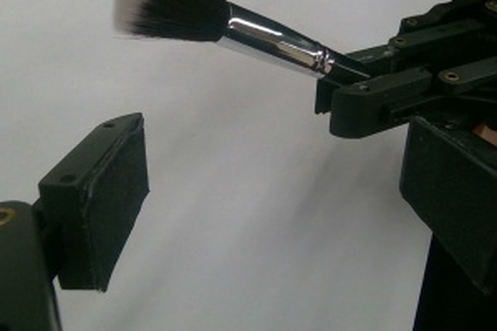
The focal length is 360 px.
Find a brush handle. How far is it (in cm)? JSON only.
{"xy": [257, 37], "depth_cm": 11.8}
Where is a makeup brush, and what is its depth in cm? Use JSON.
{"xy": [169, 4], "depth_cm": 9.7}
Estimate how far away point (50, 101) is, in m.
0.196
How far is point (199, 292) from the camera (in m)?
0.179
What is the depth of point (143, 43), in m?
0.239
